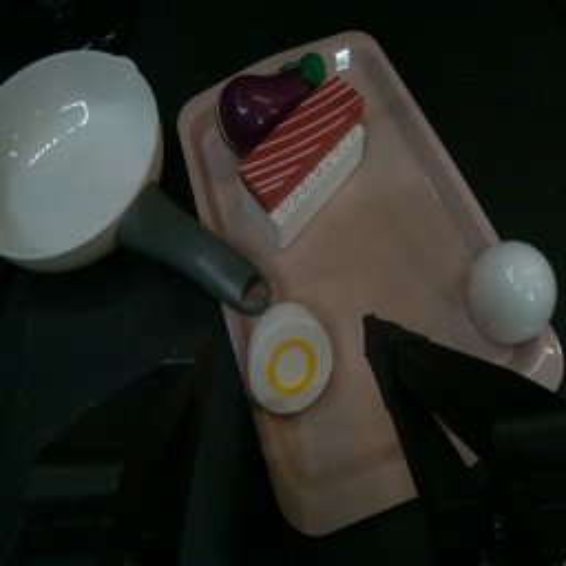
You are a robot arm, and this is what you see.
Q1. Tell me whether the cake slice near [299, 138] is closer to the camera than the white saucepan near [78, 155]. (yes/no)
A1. yes

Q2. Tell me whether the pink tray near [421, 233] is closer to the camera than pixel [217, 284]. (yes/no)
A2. no

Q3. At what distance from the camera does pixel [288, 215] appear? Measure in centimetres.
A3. Looks like 18.7 cm.

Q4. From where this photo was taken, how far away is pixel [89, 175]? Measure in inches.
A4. 8.7 in, roughly.

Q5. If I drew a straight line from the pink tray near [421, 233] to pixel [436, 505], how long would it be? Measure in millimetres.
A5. Around 125 mm, point to point.

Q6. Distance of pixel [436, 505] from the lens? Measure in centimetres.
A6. About 10.1 cm from the camera.

